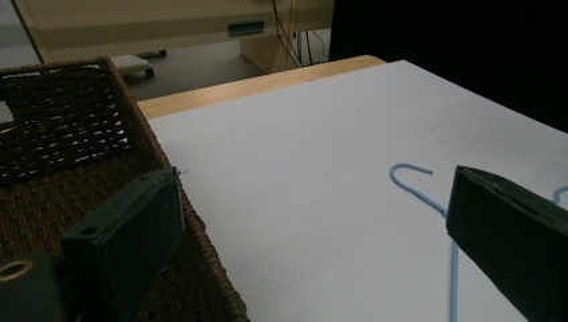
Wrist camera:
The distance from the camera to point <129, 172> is thirty-three centimetres.
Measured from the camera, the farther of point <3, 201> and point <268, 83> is point <268, 83>.
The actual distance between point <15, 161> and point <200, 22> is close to one hundred twenty-one centimetres.
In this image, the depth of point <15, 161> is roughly thirty centimetres.
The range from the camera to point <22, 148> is twenty-nine centimetres.
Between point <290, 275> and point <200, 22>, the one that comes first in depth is point <290, 275>.
